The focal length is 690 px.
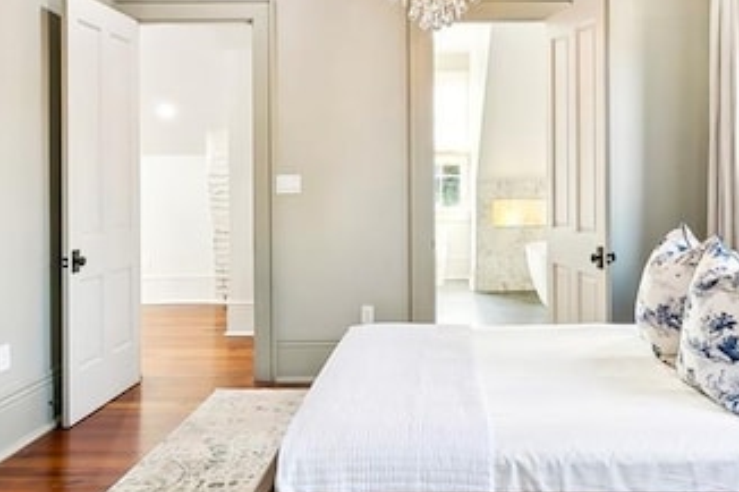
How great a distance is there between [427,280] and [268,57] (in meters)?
1.69

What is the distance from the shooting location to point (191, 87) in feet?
23.2

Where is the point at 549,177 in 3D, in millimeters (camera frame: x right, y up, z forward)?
(1125, 424, 4193)

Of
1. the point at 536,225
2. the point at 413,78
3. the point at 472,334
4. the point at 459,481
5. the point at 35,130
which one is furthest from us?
the point at 536,225

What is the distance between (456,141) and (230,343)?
403 cm

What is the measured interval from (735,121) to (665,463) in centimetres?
243

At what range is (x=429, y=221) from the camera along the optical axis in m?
4.26

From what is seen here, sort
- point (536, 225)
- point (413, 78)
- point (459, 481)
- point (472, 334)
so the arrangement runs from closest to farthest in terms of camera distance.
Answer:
point (459, 481) < point (472, 334) < point (413, 78) < point (536, 225)

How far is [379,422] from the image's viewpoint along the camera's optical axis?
1.83 metres

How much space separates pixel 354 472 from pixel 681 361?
1.06 metres

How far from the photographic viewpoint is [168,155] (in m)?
7.32

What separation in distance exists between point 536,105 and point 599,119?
12.5 ft

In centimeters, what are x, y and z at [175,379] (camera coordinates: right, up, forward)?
(-119, -82, 460)

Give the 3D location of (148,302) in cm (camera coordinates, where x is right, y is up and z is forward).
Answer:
(-219, -54, 734)

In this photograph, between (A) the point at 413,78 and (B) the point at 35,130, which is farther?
(A) the point at 413,78

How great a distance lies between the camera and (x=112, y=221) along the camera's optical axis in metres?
4.12

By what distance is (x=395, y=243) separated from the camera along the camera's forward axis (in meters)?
4.34

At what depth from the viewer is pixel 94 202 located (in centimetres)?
391

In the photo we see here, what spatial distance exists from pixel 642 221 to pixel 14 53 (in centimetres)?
350

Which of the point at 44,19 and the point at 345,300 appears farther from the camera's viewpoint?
the point at 345,300

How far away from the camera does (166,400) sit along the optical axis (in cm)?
419

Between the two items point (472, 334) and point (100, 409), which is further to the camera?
point (100, 409)

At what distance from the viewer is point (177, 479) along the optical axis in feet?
10.0
